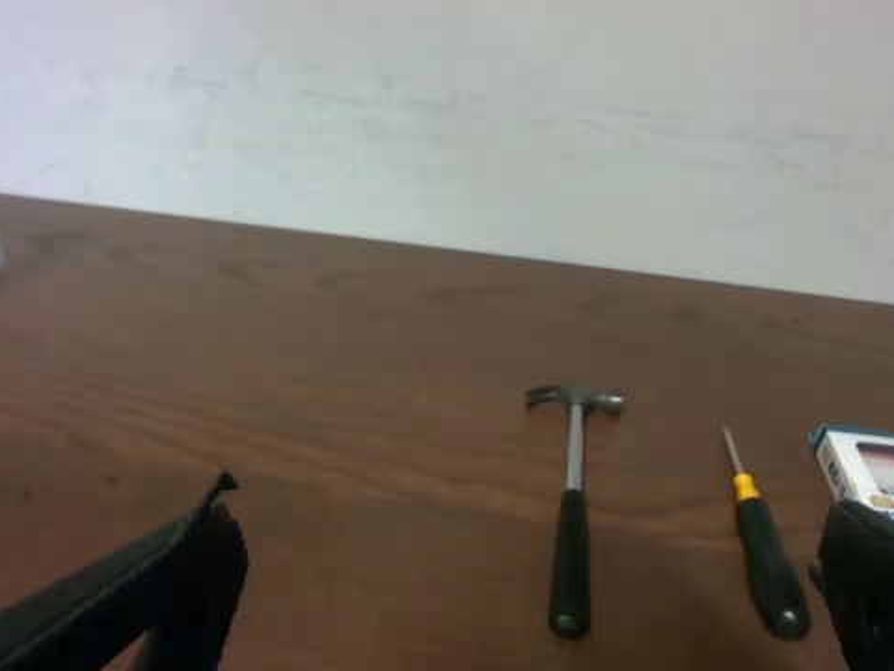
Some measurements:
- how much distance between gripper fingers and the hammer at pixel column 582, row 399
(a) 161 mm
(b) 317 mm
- b
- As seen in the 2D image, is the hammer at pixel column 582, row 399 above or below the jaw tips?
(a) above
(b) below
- a
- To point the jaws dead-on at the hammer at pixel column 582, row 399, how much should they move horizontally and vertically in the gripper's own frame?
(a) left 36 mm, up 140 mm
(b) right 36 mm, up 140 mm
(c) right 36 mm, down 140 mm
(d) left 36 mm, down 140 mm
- c
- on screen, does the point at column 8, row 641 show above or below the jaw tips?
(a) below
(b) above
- a
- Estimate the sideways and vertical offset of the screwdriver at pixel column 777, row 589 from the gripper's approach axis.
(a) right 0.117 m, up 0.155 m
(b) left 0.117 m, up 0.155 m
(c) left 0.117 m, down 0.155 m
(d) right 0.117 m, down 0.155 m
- d
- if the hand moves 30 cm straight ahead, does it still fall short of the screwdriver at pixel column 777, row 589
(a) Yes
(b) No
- b
